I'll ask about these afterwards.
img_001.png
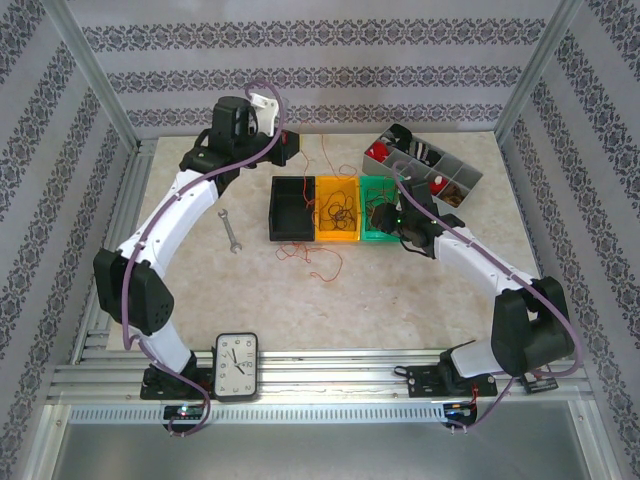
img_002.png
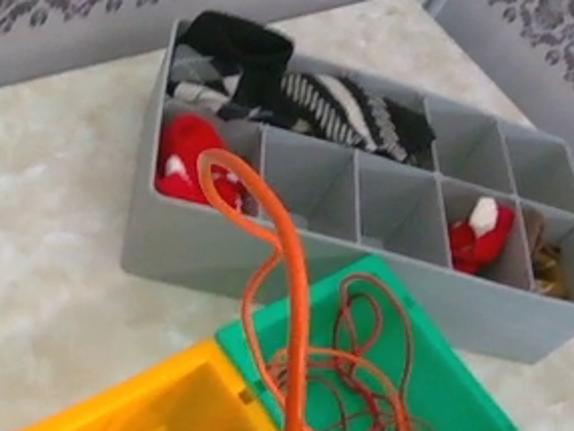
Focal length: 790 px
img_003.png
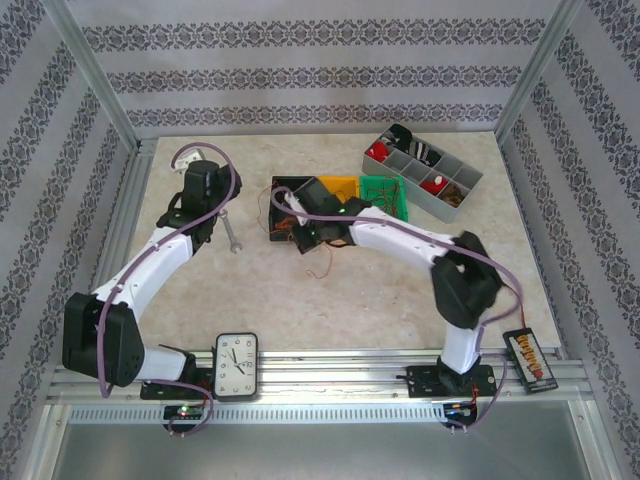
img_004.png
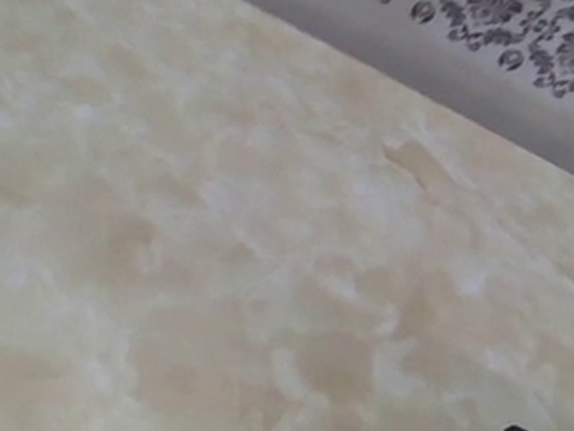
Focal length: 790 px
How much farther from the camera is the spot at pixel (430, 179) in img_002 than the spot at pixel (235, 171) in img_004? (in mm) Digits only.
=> 115
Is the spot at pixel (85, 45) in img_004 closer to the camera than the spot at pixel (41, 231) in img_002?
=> yep
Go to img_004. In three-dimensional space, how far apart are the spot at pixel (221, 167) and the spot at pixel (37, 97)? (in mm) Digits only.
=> 95
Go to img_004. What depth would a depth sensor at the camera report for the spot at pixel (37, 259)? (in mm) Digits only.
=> 334
